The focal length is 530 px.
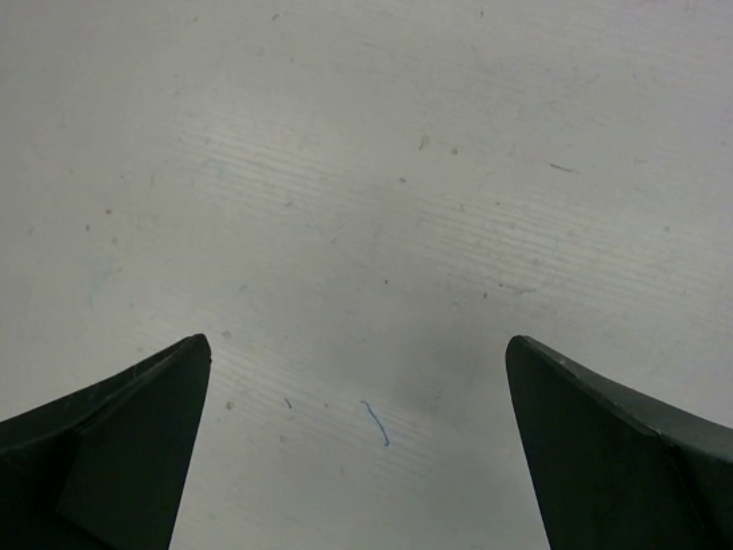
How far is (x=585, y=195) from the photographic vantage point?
0.773 ft

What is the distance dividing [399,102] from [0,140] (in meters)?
0.229

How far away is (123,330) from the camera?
27.6 centimetres

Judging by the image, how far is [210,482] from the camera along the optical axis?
263 millimetres

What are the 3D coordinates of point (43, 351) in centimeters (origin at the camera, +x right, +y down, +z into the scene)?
(-17.9, 4.2, 28.5)

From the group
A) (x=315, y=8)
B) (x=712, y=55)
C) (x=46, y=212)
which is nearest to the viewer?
(x=712, y=55)

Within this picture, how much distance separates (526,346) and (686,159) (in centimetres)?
15.0

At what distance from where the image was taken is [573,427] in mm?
104

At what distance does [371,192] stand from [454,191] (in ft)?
0.129

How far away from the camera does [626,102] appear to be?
0.234 meters

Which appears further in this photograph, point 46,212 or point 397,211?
point 46,212

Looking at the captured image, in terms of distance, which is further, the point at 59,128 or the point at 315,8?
the point at 59,128

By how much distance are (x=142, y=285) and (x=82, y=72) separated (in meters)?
0.124

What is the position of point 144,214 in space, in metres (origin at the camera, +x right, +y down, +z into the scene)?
(-0.117, -0.032, 0.277)

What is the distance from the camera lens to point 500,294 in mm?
240

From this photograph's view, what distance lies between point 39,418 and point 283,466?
0.607 feet

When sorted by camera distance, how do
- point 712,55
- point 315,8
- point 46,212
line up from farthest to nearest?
point 46,212
point 315,8
point 712,55

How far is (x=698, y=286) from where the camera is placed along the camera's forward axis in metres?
0.225

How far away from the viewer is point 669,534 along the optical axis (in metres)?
0.072

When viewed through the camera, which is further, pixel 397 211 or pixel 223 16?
pixel 223 16

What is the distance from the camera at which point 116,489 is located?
92 mm

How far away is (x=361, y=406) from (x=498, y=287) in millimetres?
86

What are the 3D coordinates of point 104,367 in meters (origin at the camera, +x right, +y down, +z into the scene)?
(-0.140, 0.050, 0.278)
